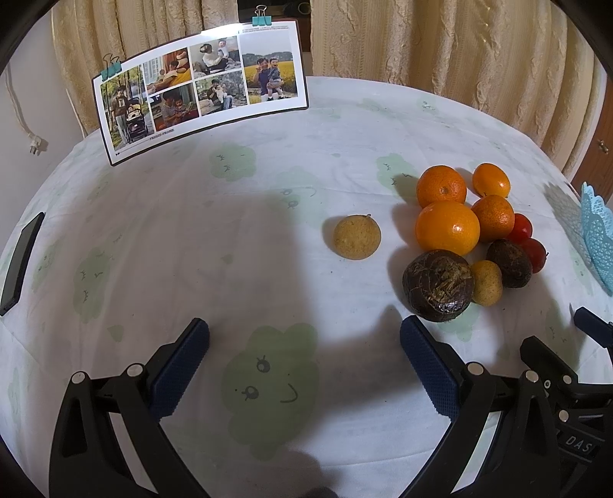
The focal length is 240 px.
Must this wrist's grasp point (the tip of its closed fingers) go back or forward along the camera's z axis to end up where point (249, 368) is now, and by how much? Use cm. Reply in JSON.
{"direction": "back", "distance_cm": 2.8}

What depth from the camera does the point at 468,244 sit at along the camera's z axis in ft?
0.388

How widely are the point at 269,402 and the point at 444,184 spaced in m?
0.168

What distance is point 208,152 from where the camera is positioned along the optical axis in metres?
0.220

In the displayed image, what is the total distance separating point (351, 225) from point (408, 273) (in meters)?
0.041

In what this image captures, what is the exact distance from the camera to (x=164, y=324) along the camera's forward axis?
4.48 inches

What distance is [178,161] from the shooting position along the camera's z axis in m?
0.215

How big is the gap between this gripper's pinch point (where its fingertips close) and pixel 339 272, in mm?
31

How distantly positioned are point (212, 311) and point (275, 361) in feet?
0.145

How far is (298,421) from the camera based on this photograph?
0.087 m

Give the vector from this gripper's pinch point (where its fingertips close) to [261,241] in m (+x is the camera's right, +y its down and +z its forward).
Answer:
(-0.027, -0.042, 0.017)

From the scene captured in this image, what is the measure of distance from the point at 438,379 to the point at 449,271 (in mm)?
60

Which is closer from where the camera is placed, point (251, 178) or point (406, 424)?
point (406, 424)

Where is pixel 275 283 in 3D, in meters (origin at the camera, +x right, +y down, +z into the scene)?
(-0.016, 0.017, 0.130)

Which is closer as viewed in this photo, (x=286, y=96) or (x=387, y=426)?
(x=387, y=426)

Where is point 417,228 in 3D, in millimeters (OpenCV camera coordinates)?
(70, -15, 135)

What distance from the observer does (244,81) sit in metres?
0.239

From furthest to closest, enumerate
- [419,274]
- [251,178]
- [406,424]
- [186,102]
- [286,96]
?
[286,96], [186,102], [251,178], [419,274], [406,424]

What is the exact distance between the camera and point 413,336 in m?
0.093

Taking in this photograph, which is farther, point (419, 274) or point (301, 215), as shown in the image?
point (301, 215)

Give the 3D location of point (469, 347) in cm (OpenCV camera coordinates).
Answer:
(9.4, 5.3, 10.2)

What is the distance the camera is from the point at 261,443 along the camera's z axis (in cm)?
8.0

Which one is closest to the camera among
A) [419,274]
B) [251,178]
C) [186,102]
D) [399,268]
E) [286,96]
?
[419,274]

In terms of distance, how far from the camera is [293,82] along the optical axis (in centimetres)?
25.8

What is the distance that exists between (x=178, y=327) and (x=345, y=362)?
0.090 m

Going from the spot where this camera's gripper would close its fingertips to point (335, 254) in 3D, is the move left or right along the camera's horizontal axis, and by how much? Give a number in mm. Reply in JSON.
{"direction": "right", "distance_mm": 18}

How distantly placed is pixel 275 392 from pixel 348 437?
0.041 meters
